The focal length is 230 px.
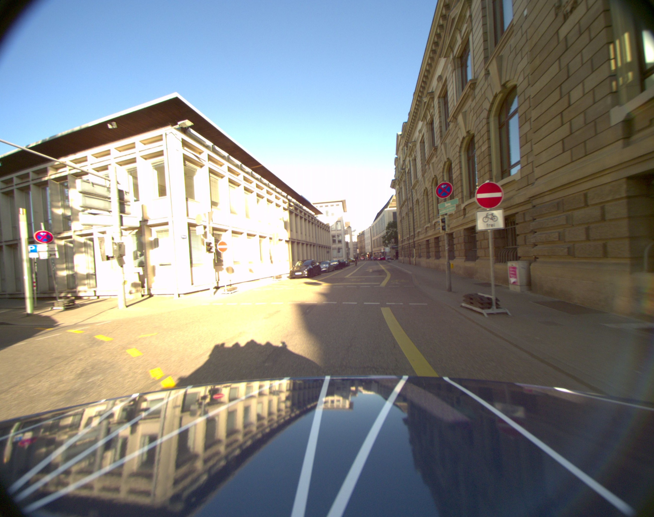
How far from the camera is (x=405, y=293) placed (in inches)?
381

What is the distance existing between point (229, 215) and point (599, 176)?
54.9 ft

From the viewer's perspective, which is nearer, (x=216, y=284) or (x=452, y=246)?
(x=216, y=284)

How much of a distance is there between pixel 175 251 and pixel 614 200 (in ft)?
49.9

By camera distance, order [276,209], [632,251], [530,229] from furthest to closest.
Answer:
[276,209] > [530,229] > [632,251]

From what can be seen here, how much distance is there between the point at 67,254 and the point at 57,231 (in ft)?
4.97

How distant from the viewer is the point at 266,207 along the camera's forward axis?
70.6ft

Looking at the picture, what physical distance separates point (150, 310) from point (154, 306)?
0.97m

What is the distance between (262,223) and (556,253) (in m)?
19.6

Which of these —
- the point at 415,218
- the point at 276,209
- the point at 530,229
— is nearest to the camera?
the point at 530,229

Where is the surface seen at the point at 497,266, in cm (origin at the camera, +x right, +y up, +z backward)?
(704, -21, -953)

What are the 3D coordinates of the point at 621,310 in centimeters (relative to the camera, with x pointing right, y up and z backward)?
(572, -96, -449)

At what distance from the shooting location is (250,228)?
62.7 feet

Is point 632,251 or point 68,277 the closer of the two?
point 632,251

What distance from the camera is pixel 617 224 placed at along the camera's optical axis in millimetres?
4551

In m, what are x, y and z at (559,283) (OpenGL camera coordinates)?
(6.00, -0.58, -5.97)

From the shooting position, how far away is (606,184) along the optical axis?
15.5 feet

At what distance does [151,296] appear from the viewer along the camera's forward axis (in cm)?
1238

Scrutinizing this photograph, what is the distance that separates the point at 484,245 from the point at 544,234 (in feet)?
13.3

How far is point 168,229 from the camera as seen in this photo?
11.6m

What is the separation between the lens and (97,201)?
30.2 ft

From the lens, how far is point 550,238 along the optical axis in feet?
20.4
